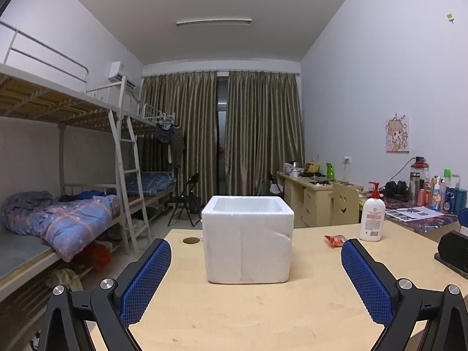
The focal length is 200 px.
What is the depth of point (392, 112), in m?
1.39
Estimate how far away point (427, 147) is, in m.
1.04
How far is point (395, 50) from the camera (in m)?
1.16
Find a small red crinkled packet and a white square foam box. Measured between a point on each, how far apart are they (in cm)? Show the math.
Small red crinkled packet: pixel (335, 241), depth ~ 55.8 cm
White square foam box: pixel (247, 238), depth ~ 37.6 cm
Gap across the image ~ 26.3 cm
Depth gap = 55.8 - 37.6 = 18.2 cm
Total distance = sqrt(gap across the image**2 + depth gap**2) = sqrt(26.3**2 + 18.2**2) = 32.0 cm
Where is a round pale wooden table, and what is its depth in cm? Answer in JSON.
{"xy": [254, 324], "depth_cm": 27.1}
